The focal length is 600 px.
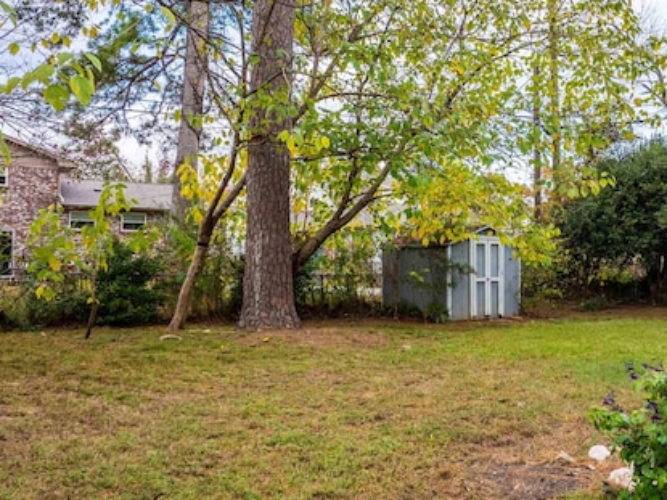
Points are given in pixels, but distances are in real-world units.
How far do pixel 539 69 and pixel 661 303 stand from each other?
6.54 meters

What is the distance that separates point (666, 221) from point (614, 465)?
8.66m

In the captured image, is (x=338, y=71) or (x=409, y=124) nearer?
(x=409, y=124)

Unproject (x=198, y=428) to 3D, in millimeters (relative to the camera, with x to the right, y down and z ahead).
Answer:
(-750, 1005, 3480)

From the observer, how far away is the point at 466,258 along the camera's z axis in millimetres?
9359

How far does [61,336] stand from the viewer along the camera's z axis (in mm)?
6923

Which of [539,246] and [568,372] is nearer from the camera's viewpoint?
[568,372]

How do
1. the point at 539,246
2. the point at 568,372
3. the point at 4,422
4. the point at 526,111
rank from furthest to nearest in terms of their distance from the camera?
1. the point at 539,246
2. the point at 526,111
3. the point at 568,372
4. the point at 4,422

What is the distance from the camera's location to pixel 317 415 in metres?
3.70

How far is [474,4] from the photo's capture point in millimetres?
7310

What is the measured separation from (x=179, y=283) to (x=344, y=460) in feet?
19.4

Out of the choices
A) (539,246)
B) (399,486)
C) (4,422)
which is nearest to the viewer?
(399,486)

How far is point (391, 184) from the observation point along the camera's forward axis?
798 cm

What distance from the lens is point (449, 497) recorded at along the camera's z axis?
8.03ft

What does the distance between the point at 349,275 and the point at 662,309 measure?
19.9ft

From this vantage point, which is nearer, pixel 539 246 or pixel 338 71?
pixel 338 71

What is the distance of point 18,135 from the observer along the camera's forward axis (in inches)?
175

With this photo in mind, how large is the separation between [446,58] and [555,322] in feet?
15.1

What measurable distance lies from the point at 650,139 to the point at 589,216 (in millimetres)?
2778

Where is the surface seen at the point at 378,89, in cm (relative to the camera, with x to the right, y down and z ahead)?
(44, -153, 571)

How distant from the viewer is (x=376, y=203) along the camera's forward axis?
8.11 m

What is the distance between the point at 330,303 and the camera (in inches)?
363

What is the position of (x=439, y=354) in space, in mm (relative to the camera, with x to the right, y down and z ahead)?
(1064, 1044, 5913)
